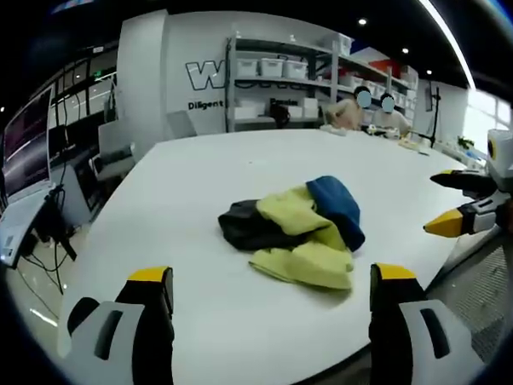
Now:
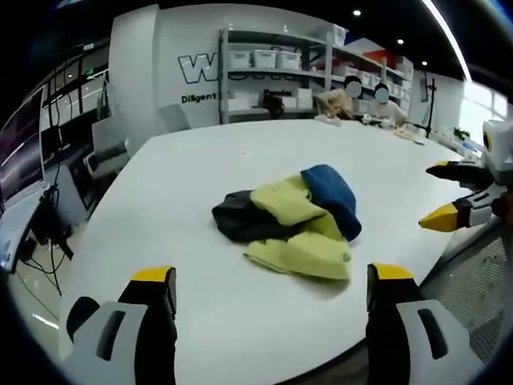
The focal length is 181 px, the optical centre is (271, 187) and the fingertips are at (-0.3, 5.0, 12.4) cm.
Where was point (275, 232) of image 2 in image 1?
[280, 242]
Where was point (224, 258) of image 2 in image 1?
[228, 266]
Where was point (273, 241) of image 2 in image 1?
[278, 250]
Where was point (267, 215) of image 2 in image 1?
[272, 224]
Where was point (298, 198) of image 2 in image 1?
[303, 208]
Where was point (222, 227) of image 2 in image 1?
[228, 236]
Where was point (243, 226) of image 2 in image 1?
[249, 235]
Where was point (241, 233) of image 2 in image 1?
[247, 242]
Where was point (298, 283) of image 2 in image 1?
[301, 291]
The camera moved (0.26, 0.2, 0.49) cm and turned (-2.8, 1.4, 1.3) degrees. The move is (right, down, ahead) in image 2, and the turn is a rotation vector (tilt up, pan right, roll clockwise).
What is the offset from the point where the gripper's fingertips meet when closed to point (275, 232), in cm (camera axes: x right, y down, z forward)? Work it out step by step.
In image 1: (280, 242)
Lens distortion: small
Without the rotation = (280, 242) rotated by (2.8, -1.4, -1.3) degrees = (277, 232)
Disparity in x = 277 - 275 = 2 px, too small to triangulate
Depth by eye ≈ 26.4 cm
Right of the camera ≈ 0.6 cm
Down from the camera ≈ 6.8 cm
From the fingertips = (right, down, depth) - fingertips = (0.6, 6.8, 26.4) - (-0.3, 5.0, 12.4) = (0.9, 1.8, 14.0) cm
Between the fingers? no
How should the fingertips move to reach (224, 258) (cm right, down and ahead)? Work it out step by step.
In image 1: (228, 266)
Lens distortion: small
Without the rotation = (228, 266) rotated by (2.8, -1.4, -1.3) degrees = (226, 257)
Disparity in x = 226 - 224 = 2 px, too small to triangulate
Depth by eye ≈ 24.6 cm
Right of the camera ≈ -6.9 cm
Down from the camera ≈ 10.5 cm
From the fingertips = (right, down, depth) - fingertips = (-6.9, 10.5, 24.6) - (-0.3, 5.0, 12.4) = (-6.6, 5.5, 12.2) cm
Between the fingers? no
